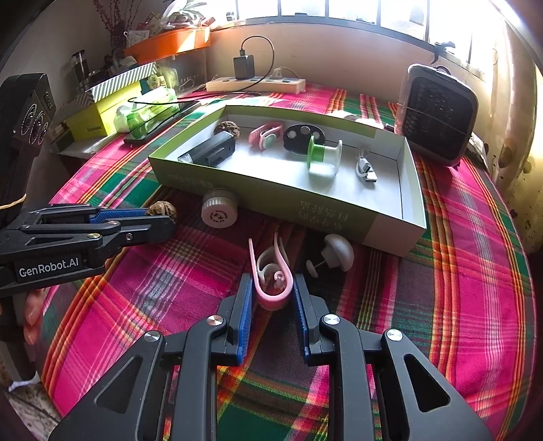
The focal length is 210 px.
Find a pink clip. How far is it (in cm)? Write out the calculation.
Position in the image: (283, 279)
Endpoints: (252, 275), (289, 269)
Span in pixels = √((289 − 252)² + (275 − 269)²) = 37 px
Real span ≈ 2.1 cm
Depth = focal length × real span / span in pixels = 210 × 2.1 / 37 = 11.9 cm
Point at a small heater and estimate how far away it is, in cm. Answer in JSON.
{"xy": [425, 120], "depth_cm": 19.2}
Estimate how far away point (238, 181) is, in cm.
14.3
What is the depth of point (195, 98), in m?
0.430
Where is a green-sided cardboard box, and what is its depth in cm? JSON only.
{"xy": [381, 215], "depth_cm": 11.6}
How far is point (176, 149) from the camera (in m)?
0.202
